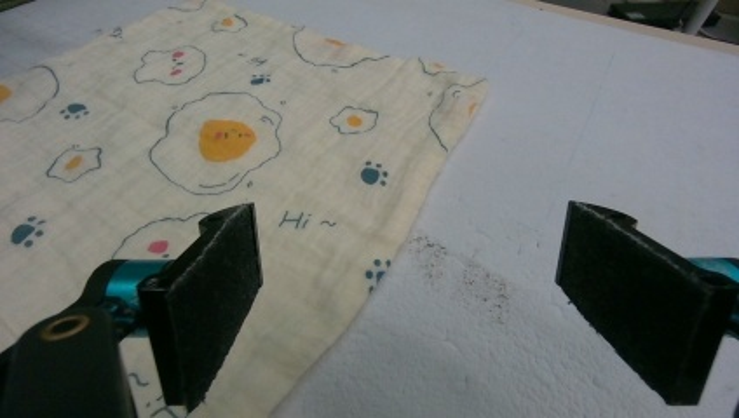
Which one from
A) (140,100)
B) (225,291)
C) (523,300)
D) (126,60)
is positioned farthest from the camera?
(126,60)

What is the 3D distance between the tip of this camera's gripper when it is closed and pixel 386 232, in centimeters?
6.3

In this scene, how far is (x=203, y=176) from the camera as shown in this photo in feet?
0.653

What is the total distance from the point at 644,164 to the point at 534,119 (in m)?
0.064

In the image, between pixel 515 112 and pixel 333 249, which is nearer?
pixel 333 249

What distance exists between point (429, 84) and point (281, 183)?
5.04 inches

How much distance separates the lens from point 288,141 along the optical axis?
0.218m

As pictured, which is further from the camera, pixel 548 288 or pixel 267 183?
pixel 267 183

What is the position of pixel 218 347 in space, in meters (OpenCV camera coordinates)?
(-0.031, 0.029, 0.078)

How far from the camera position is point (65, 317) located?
0.060 m

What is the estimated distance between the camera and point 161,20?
32.4 cm

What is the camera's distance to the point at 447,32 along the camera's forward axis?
30.9cm

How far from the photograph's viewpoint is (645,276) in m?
0.070

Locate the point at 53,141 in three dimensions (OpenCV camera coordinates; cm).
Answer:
(-18.3, -3.8, 21.8)

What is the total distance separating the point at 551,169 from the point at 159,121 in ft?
0.758

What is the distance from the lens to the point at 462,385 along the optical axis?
133 mm

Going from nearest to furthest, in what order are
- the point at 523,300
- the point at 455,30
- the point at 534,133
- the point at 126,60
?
1. the point at 523,300
2. the point at 534,133
3. the point at 126,60
4. the point at 455,30

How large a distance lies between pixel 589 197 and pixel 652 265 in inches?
5.45

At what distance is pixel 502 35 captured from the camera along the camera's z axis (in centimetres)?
30.5

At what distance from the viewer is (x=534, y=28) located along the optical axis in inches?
12.38

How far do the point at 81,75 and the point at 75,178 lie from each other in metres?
0.113

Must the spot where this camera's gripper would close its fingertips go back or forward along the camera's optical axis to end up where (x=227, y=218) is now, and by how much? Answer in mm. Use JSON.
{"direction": "back", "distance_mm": 22}

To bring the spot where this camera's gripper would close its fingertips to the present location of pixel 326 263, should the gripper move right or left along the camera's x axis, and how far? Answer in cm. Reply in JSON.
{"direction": "left", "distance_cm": 2.7}

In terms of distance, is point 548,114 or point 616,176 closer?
point 616,176

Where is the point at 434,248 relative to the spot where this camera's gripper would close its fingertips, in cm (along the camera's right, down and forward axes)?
(2.1, 1.1, 5.8)

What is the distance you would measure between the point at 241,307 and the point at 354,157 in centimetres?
13.2

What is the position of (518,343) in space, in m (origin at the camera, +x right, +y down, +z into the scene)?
(0.056, 0.051, 0.143)
